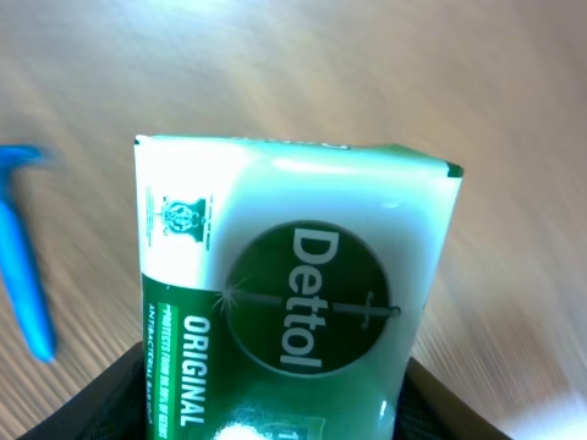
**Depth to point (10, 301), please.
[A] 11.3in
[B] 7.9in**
B

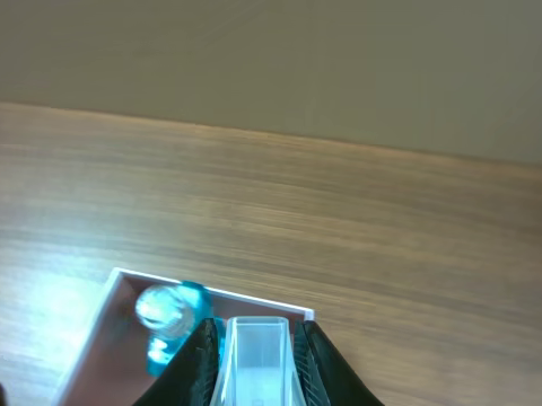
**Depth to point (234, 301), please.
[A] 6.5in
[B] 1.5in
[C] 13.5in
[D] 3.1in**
C

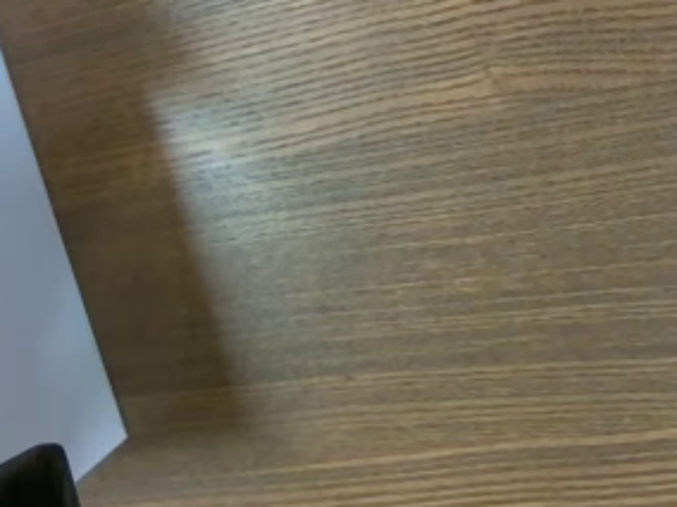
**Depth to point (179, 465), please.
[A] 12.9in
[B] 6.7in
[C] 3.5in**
A

